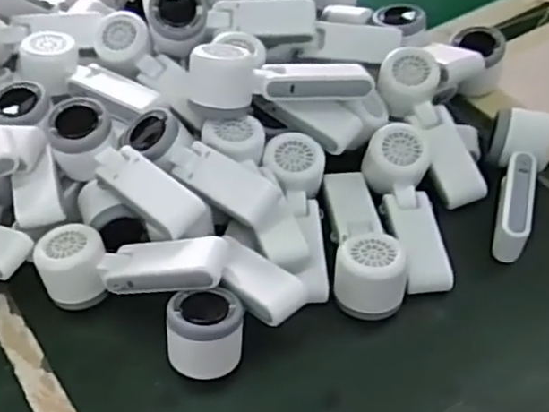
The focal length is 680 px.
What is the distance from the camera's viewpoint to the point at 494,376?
1.796 ft

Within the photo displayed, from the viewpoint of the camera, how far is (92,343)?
1.800ft

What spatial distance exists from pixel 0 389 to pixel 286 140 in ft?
1.103

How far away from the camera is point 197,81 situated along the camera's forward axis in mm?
626

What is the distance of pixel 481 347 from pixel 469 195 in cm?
16.1

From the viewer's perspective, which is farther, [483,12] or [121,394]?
[483,12]

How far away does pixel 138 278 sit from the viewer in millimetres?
527

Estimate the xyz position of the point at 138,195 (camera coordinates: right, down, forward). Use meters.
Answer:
(-0.115, -0.008, 0.561)

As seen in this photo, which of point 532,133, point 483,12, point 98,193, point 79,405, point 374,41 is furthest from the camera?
point 483,12

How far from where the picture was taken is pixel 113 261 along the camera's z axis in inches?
21.60

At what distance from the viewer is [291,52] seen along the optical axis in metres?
0.752

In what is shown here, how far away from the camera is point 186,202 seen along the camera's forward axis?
0.554 m

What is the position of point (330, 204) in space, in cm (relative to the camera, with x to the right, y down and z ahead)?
(5.0, 0.0, 63.4)

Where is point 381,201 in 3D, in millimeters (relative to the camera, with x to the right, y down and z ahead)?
(97, -3, 643)

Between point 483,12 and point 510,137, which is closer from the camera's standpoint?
point 510,137

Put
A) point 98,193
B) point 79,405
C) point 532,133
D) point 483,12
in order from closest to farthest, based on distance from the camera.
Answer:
point 79,405 < point 98,193 < point 532,133 < point 483,12

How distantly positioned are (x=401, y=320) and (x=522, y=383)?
10.5cm

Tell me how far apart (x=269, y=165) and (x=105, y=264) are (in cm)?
17.7

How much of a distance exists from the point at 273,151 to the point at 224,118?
55mm

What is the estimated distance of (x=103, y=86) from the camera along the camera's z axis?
67.3 centimetres

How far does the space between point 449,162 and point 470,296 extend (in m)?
0.147

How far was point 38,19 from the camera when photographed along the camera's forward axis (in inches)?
28.92
